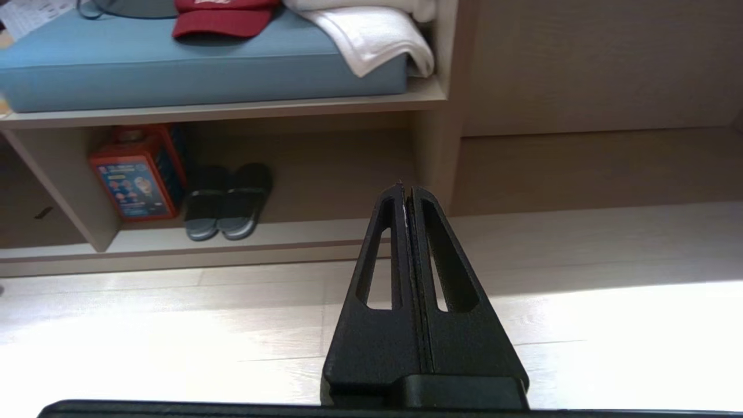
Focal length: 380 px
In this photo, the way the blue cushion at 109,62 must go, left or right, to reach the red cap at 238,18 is right.
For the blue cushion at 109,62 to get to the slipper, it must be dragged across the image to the right.
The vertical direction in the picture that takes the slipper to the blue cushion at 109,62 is up.
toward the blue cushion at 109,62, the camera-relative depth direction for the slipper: closer
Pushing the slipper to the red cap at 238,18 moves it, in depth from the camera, closer
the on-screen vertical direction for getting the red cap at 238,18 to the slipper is down
